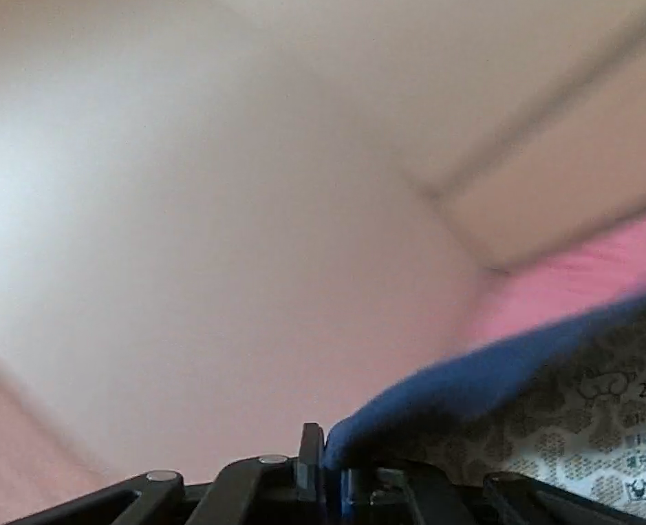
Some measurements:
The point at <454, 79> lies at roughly 47.1 in from the camera.
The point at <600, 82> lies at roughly 36.2 in from the camera.
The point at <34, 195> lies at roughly 47.1 in from the camera.
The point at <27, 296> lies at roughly 44.4 in from the camera.
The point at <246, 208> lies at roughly 53.7 in from the camera.
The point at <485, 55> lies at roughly 42.9 in from the camera.
